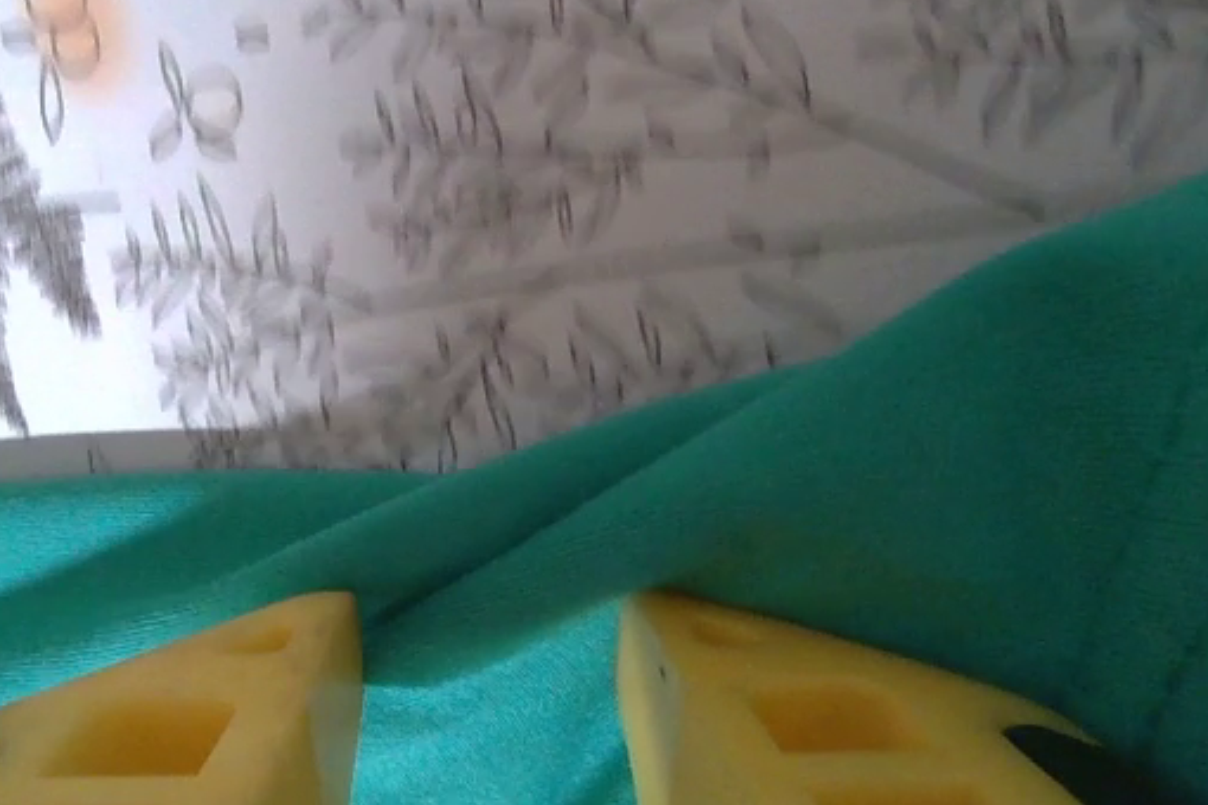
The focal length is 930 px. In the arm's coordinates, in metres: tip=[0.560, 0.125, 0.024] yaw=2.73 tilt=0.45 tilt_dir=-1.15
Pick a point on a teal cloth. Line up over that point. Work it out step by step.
Teal cloth: pixel (988, 493)
Spot straight below the gripper: (494, 630)
Error right in the image ≈ 0.044 m
Error up in the image ≈ 0.020 m
Image right, in the arm's axes = (cos(yaw), sin(yaw)) = (cos(2.73), sin(2.73)) = (-0.916, 0.400)
Image up, in the arm's axes = (-sin(yaw), cos(yaw)) = (-0.400, -0.916)
Move = error right × image right + error up × image up = 0.044 × (-0.916, 0.400) + 0.020 × (-0.400, -0.916) = (-0.048, -0.001) m
Goal = tip + move = (0.560, 0.125) + (-0.048, -0.001) = (0.512, 0.124) m
Distance to move = √((-0.048)² + (-0.001)²) = 0.048 m
Lined up already (within 0.02 m)? 0.048 ≥ 0.02, so no
